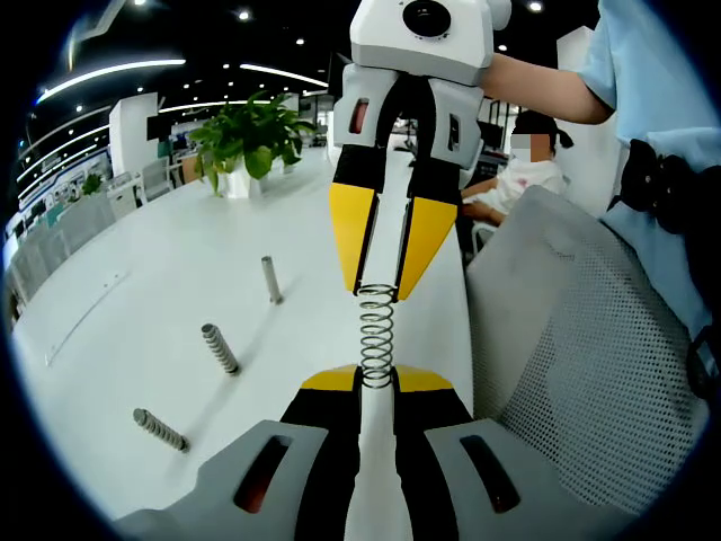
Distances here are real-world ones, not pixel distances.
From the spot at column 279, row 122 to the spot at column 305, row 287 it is 48.2 cm.
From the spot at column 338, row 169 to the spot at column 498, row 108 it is 561.3 cm.
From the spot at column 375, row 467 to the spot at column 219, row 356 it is 15.3 cm.
